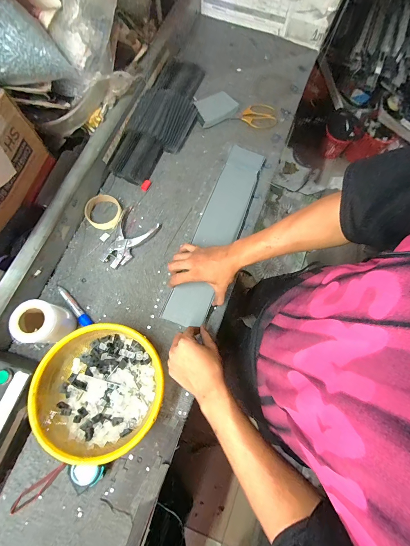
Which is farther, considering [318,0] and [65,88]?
[318,0]

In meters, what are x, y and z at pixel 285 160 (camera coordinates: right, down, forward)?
(0.558, -0.779, 1.747)

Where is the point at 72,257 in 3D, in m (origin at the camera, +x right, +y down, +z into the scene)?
(-0.320, -0.037, 0.611)

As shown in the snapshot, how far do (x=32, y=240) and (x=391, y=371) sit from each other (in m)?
0.633

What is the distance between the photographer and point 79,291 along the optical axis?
58.8 centimetres

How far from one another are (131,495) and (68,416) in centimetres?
19.6

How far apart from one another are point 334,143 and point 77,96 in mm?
1587

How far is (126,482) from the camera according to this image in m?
0.493

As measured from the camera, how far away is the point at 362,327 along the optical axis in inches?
9.53

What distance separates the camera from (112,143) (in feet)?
2.133

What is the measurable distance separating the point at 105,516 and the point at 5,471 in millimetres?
210

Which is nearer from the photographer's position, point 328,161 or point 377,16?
point 377,16

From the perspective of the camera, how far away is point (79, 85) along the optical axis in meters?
0.576

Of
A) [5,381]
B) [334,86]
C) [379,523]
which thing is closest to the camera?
[379,523]

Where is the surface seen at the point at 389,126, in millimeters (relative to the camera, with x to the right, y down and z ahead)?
(1095, -871, 1501)

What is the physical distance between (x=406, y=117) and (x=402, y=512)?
1.944 meters

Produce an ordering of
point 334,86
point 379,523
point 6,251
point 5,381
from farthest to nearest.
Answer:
point 334,86, point 6,251, point 5,381, point 379,523

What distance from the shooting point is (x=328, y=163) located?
1.708 meters

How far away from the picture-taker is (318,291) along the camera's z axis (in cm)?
34.8

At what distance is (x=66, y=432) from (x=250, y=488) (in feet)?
1.134

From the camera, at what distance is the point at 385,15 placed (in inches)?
47.12

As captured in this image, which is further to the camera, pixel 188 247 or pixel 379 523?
pixel 188 247

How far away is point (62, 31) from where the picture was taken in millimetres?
509
